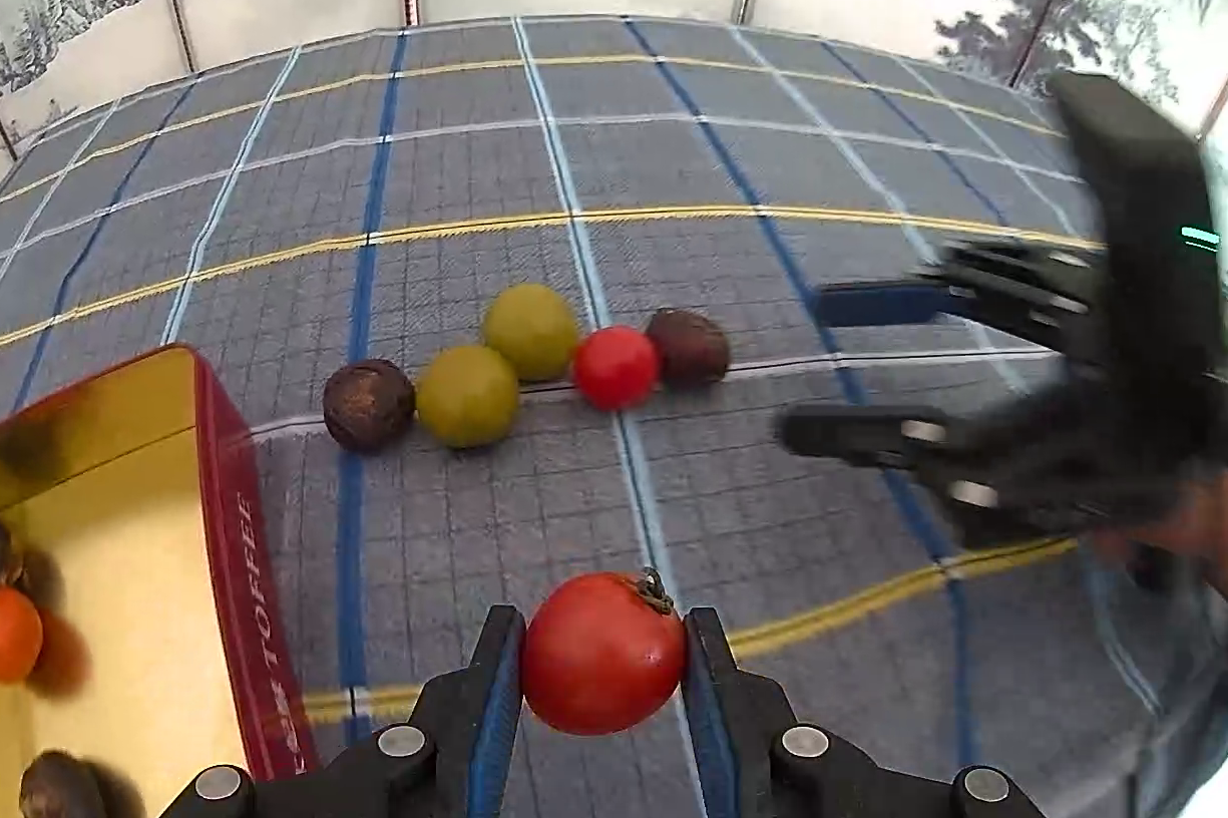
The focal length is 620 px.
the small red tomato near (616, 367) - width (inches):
1.3
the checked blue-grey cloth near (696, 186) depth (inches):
12.7
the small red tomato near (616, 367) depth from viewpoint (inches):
8.6
